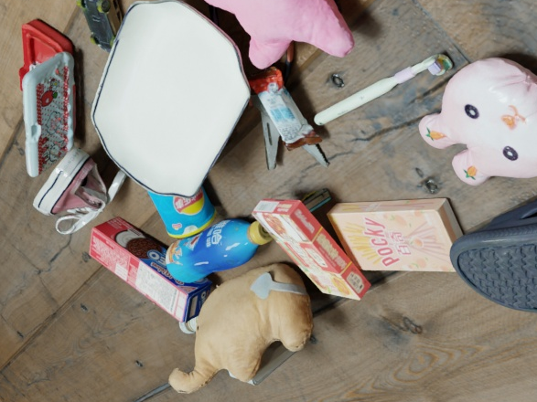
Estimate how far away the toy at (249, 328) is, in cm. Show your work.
Edges: (168, 380), (308, 292)
Real size across the line of sight: about 22.2 cm
Size in the image = sqrt((308 - 168)^2 + (380 - 292)^2) = 165 px
Focal length: about 840 px
Depth = focal length * real size / size in the image = 840 * 22.2 / 165 = 113.0 cm
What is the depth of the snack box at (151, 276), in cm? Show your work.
Edges: (92, 228), (201, 308)
Real size across the line of sight: about 20.3 cm
Size in the image = sqrt((201 - 92)^2 + (308 - 228)^2) = 135 px
Depth = focal length * real size / size in the image = 840 * 20.3 / 135 = 126.3 cm
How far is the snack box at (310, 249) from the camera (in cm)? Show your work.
Edges: (268, 198), (357, 299)
Real size across the line of sight: about 15.9 cm
Size in the image = sqrt((357 - 268)^2 + (299 - 198)^2) = 135 px
Depth = focal length * real size / size in the image = 840 * 15.9 / 135 = 98.9 cm
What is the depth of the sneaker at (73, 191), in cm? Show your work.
Edges: (96, 164), (54, 227)
Real size across the line of sight: about 10.9 cm
Size in the image = sqrt((96 - 54)^2 + (227 - 164)^2) = 76 px
Depth = focal length * real size / size in the image = 840 * 10.9 / 76 = 120.5 cm
